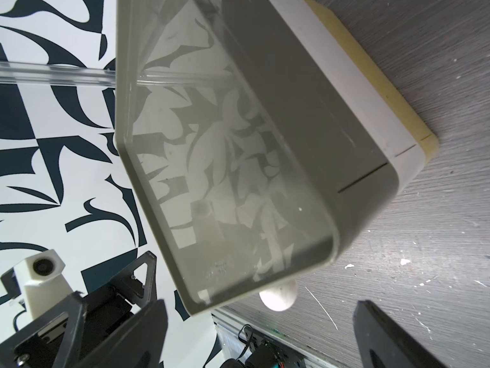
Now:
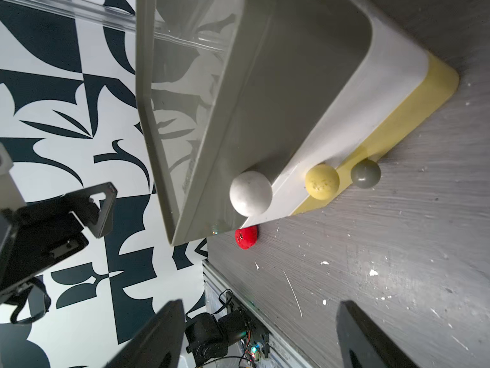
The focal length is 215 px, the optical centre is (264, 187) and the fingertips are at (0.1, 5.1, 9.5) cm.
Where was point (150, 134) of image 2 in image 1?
[138, 181]
